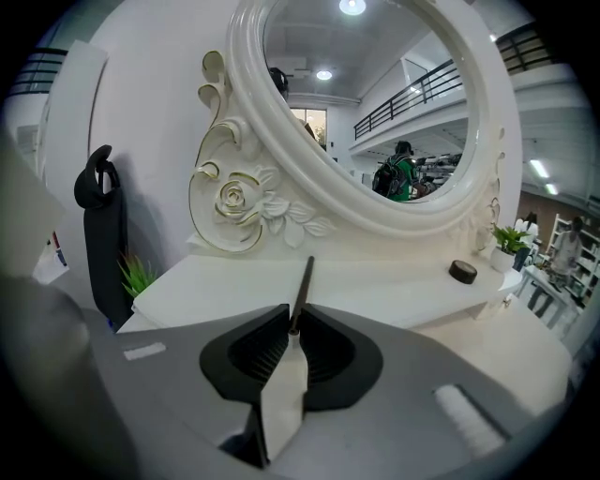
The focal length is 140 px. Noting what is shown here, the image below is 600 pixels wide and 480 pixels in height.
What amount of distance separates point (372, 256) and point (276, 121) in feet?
0.754

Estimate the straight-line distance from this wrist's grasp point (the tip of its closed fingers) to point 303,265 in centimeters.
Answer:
10.1

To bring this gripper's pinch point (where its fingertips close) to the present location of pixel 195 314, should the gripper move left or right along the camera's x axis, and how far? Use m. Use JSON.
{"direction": "left", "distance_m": 0.097}

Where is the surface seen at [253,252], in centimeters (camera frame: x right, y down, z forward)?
(-6.8, 2.5, 20.7)

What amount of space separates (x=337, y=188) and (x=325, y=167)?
0.029 m

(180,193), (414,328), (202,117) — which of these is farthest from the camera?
(180,193)

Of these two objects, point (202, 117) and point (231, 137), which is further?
point (202, 117)

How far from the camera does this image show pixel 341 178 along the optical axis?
156 millimetres

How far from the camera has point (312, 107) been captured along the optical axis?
3835 mm

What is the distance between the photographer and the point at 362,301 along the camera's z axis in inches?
5.48

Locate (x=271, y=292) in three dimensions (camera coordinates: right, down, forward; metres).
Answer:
(-0.031, 0.065, 0.153)

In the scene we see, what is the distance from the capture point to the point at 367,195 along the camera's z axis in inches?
6.41

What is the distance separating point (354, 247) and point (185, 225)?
1.181 feet

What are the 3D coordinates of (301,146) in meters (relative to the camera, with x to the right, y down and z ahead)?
(0.003, -0.101, 0.144)

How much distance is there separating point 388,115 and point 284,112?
17.457ft

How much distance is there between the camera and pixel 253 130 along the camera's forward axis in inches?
5.59

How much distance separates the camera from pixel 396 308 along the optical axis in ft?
0.405

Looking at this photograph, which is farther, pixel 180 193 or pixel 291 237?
pixel 180 193

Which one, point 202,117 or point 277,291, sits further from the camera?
point 202,117

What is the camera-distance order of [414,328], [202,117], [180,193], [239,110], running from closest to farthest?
[414,328], [239,110], [202,117], [180,193]

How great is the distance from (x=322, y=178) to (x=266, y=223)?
94mm

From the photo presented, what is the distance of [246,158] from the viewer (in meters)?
0.160

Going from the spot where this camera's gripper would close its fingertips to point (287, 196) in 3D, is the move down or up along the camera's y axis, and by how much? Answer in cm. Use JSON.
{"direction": "up", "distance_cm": 10.5}

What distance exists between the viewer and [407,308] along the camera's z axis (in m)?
0.121

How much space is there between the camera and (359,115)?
4.126 metres

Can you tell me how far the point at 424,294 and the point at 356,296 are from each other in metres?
0.093

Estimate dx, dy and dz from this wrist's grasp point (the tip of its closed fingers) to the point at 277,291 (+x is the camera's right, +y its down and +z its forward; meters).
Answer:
(-0.017, 0.010, 0.050)
